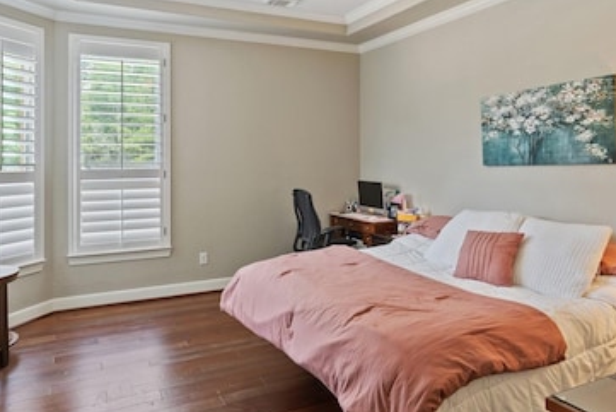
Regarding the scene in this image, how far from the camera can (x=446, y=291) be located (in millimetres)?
2869

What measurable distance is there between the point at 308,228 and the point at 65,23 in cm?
298

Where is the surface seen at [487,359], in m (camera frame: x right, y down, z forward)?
(0.73, 0.62, 2.04)

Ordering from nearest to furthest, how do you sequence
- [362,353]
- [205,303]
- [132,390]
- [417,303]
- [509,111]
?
1. [362,353]
2. [417,303]
3. [132,390]
4. [509,111]
5. [205,303]

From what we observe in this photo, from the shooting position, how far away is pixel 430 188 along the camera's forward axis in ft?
15.9

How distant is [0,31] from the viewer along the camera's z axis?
4.05 meters

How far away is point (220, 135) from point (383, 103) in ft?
6.06

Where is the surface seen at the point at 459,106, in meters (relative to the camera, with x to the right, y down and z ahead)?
(1.40, -0.92, 4.42)

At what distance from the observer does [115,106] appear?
15.7ft

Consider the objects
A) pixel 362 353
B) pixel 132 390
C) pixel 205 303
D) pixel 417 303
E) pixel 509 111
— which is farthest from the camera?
pixel 205 303

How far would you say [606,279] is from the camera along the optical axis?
114 inches

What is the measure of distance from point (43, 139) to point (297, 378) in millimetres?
3092

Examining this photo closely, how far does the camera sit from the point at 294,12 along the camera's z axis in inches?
198

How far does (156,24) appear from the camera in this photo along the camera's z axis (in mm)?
4818

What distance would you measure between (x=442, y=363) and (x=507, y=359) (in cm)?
32

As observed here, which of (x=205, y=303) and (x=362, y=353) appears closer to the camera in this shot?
(x=362, y=353)

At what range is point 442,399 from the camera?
1.91m

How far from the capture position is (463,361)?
6.56 ft

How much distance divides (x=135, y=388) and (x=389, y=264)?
5.98 ft

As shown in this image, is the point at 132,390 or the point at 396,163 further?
the point at 396,163

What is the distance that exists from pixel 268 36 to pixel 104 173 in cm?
222

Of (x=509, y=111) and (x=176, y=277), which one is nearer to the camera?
(x=509, y=111)

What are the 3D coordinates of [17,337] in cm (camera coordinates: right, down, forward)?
(-228, 102, 407)
